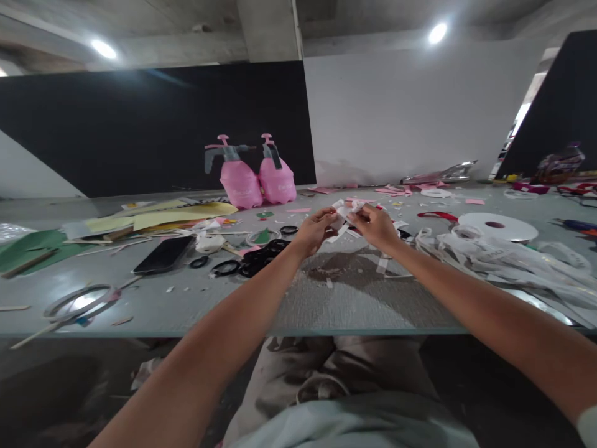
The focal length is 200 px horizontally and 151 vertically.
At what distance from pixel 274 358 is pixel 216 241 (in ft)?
1.130

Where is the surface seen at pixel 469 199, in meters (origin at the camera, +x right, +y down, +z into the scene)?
(0.610, -0.117, 0.630)

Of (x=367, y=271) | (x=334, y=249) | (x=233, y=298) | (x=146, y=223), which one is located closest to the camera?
(x=233, y=298)

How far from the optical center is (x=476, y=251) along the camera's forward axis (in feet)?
1.150

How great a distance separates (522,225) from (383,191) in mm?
484

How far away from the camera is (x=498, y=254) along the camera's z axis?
323 millimetres

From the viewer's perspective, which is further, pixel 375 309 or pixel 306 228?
pixel 306 228

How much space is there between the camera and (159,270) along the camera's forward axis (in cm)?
45.2

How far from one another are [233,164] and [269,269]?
1.759ft

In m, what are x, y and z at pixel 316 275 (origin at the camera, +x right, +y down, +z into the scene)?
(0.035, 0.128, 0.372)

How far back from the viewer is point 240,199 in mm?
728

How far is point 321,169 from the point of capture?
0.905 m

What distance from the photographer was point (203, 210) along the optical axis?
2.553 feet

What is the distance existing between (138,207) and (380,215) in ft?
3.209

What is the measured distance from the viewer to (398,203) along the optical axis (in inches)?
26.11

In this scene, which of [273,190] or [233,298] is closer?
[233,298]

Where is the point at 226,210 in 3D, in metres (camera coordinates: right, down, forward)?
(-0.263, -0.068, 0.765)

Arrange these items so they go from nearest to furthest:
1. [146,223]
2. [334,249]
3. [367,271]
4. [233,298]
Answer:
[233,298], [367,271], [334,249], [146,223]

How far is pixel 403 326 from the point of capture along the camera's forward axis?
254mm

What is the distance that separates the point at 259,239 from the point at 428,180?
807 millimetres

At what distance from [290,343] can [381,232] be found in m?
0.360

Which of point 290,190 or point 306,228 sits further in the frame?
point 290,190

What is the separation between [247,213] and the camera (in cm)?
72.3
